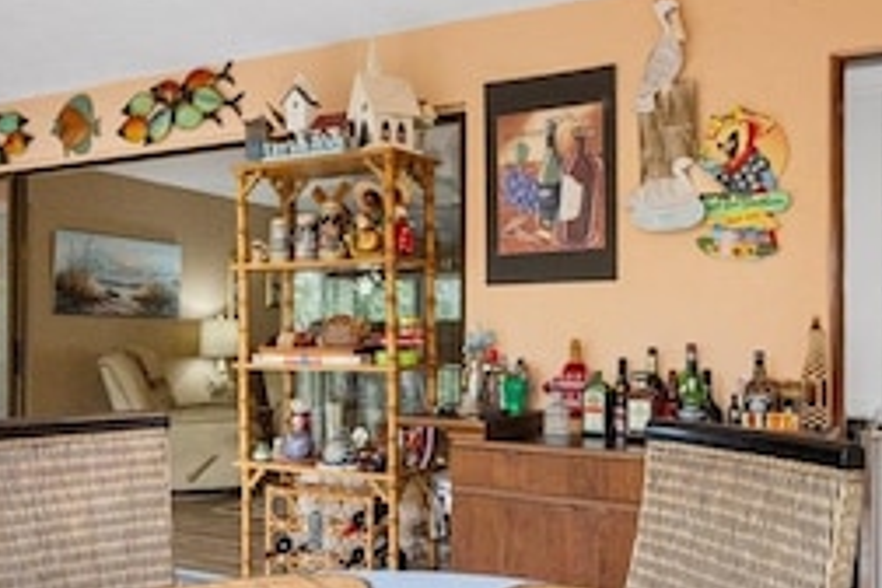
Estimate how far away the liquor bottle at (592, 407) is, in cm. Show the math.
Opposite edges: (596, 371), (594, 444)
Physical size ≈ 24.8 cm
Size in the image = √((596 − 594)² + (444 − 371)²) = 73 px
Focal length ≈ 920 px
Depth = focal length × physical size / size in the image = 920 × 24.8 / 73 = 312.5 cm
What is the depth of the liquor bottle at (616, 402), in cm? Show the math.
Opposite edges: (619, 357), (617, 448)
Physical size ≈ 31.0 cm
Size in the image = √((619 − 617)² + (448 − 357)²) = 91 px
Depth = focal length × physical size / size in the image = 920 × 31.0 / 91 = 313.4 cm
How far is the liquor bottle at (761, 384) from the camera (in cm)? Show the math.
Opposite edges: (760, 350), (760, 428)
Physical size ≈ 25.1 cm
Size in the image = 428 − 350 = 78 px
Depth = focal length × physical size / size in the image = 920 × 25.1 / 78 = 296.1 cm
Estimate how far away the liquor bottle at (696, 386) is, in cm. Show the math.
Opposite edges: (691, 342), (700, 420)
Physical size ≈ 26.1 cm
Size in the image = √((700 − 691)² + (420 − 342)²) = 79 px
Depth = focal length × physical size / size in the image = 920 × 26.1 / 79 = 303.9 cm
